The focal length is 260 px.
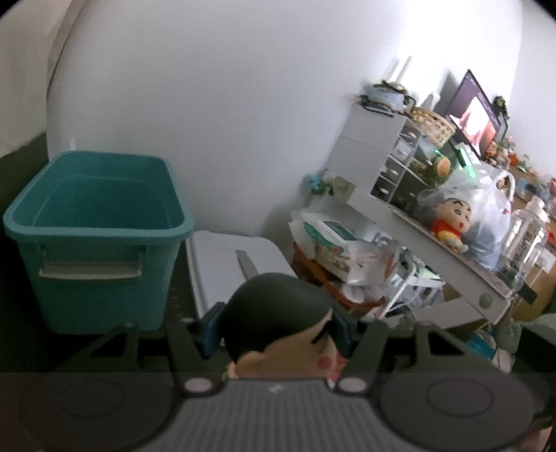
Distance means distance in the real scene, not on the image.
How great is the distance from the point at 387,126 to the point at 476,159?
0.347 metres

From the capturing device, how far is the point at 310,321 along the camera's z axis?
10.3 cm

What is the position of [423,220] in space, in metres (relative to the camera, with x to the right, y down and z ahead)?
(0.311, -0.016, 0.494)

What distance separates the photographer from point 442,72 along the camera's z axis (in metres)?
0.610

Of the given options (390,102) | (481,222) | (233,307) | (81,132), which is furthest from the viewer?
(390,102)

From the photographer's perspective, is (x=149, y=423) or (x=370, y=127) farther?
(x=370, y=127)

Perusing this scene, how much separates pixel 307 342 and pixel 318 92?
521 millimetres

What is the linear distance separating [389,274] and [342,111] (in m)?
0.404

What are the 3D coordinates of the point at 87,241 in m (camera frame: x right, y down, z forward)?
(-0.149, 0.009, 0.164)

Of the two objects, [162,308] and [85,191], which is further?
[85,191]

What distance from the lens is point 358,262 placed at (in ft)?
1.417

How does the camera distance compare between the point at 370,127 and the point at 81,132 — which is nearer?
the point at 81,132

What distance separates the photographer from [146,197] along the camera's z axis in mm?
410

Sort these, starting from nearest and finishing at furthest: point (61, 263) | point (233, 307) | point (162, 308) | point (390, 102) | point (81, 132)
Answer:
point (233, 307)
point (61, 263)
point (162, 308)
point (81, 132)
point (390, 102)

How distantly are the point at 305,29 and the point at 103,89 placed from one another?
0.379 metres

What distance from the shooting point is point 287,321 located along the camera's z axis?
10.2 cm

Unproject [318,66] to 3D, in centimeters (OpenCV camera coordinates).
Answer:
(8.2, -32.7, 45.7)

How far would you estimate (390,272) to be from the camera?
594 millimetres

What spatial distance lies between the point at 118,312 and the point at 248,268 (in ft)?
0.800

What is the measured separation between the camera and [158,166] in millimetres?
394

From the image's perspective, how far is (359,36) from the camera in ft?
1.454

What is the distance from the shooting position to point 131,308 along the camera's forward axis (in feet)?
0.758

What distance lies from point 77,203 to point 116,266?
260mm
